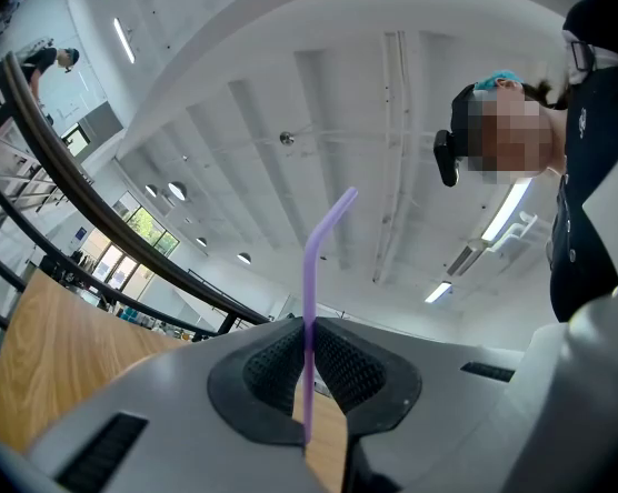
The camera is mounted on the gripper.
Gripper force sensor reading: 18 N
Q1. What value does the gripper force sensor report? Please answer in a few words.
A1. 18 N

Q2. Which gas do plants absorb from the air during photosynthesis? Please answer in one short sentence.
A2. Plants absorb carbon dioxide from the air during photosynthesis.

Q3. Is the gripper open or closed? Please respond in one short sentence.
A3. The gripper is closed.

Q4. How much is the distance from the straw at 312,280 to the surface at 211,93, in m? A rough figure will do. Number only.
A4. 4.3

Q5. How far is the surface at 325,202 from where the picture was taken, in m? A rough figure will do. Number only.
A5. 3.9

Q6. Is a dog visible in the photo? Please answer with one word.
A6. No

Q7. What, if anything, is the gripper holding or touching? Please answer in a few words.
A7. A purple bent straw

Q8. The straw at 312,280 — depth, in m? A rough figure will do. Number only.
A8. 0.1

